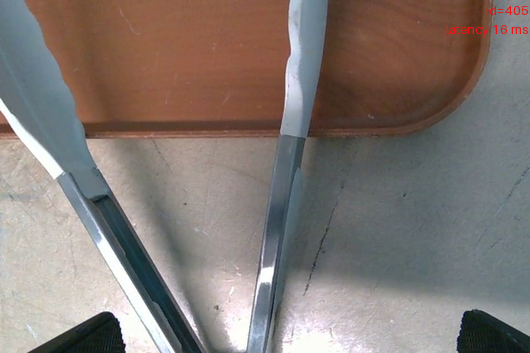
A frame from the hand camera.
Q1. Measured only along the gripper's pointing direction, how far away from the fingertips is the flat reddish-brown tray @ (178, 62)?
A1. 0.098 meters

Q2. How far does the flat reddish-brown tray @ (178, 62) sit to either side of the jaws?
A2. Left: 0.050 meters

